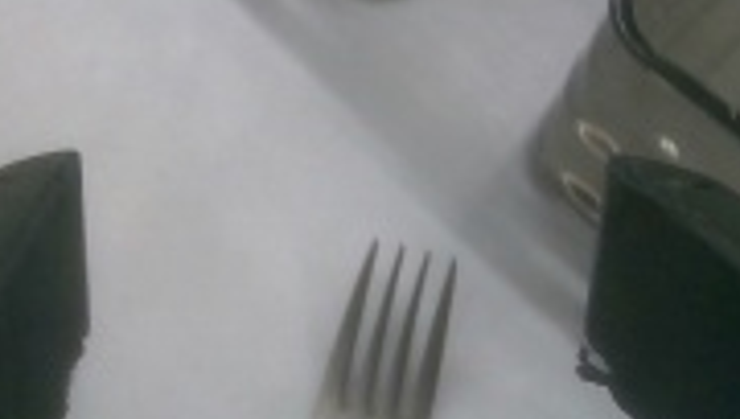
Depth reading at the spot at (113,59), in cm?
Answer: 21.3 cm
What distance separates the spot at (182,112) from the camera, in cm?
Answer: 21.0 cm
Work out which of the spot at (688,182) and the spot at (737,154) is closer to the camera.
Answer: the spot at (688,182)
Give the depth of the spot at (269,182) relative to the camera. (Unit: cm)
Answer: 20.8 cm
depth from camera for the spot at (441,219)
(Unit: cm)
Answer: 20.8 cm
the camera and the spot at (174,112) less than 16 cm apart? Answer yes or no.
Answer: no
